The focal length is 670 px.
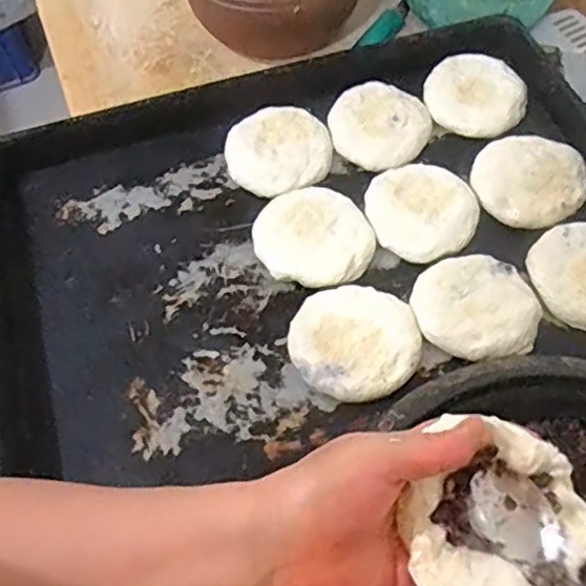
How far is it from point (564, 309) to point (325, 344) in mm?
213

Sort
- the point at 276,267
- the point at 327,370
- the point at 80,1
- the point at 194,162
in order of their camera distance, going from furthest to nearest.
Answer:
the point at 80,1, the point at 194,162, the point at 276,267, the point at 327,370

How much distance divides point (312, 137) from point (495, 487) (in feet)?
1.415

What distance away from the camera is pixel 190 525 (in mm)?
328

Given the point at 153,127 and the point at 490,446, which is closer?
the point at 490,446

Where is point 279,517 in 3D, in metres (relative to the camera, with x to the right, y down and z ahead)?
(-0.006, 0.103, 0.314)

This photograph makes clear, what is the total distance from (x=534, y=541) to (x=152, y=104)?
1.874 ft

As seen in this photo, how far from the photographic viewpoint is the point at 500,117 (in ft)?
2.252

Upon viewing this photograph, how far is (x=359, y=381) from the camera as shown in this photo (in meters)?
0.555

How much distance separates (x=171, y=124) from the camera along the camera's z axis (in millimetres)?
730

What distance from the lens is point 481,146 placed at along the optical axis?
68.7cm

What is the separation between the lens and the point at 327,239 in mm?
626

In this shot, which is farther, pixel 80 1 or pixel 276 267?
pixel 80 1

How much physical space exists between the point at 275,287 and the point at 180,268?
9.7 cm

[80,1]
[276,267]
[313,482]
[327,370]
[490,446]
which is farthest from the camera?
[80,1]

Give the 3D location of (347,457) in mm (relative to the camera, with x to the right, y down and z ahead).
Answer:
(26, 77, 317)

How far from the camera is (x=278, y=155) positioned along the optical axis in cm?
68.4

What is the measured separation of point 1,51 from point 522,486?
252.3cm

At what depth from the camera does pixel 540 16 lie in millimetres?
767

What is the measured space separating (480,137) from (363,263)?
8.02 inches

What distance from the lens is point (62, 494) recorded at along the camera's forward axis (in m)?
0.350

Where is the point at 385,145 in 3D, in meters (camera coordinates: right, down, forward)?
(0.097, -0.153, 0.679)
